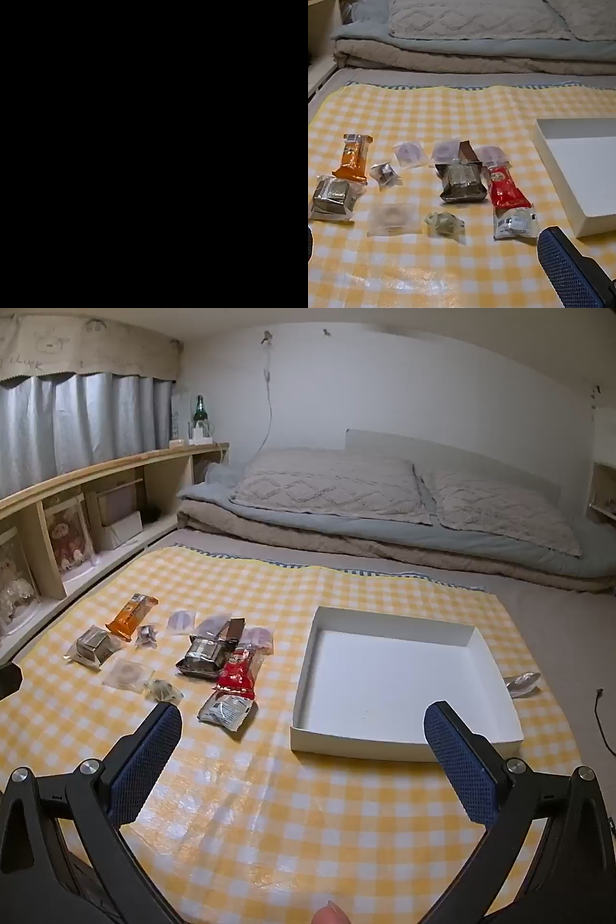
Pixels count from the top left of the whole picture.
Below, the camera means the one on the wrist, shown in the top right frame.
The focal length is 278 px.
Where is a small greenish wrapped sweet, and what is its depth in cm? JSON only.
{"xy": [444, 222], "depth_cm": 34.6}
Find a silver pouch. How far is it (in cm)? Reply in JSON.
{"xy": [515, 222], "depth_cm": 33.6}
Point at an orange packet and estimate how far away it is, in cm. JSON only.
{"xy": [354, 159], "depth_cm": 44.3}
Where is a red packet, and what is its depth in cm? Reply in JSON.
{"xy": [507, 191], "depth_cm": 37.0}
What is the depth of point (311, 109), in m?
0.655
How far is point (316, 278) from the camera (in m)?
0.287
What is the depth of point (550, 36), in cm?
88.5
